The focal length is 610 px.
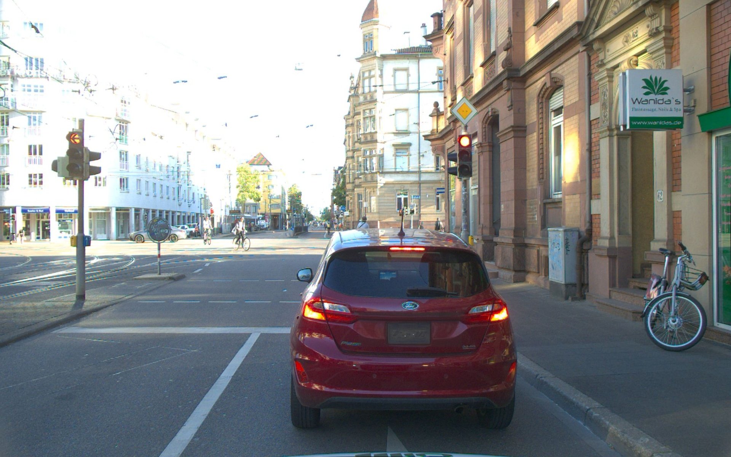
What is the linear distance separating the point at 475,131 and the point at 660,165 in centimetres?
987

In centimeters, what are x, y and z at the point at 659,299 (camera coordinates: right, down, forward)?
(342, 84, 730)

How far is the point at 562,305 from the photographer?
10.5 m

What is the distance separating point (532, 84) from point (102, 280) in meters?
11.7

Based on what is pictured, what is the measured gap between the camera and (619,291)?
9952mm

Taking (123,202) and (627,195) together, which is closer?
(627,195)

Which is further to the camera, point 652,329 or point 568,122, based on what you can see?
point 568,122

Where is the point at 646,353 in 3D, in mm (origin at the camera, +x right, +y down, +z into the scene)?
(3042, 1363, 6796)

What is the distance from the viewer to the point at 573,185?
1191 cm

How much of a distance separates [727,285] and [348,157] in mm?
71605

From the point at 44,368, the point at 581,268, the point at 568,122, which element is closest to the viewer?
the point at 44,368

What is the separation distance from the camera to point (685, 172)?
8053 millimetres

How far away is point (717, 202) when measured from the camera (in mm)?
7432

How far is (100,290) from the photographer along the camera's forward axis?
1377 cm

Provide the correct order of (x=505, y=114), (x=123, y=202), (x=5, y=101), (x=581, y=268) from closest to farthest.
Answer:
(x=581, y=268) < (x=505, y=114) < (x=5, y=101) < (x=123, y=202)

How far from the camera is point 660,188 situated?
28.6 feet

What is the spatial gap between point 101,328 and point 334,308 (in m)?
6.21

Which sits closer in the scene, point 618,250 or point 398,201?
point 618,250

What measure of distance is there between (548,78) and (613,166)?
3620 millimetres

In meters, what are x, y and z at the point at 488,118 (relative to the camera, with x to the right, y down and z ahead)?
(3.26, -2.82, 17.09)

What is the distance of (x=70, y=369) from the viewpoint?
6.43 metres

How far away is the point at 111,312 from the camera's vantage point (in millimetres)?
10418

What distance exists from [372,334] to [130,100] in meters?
70.9
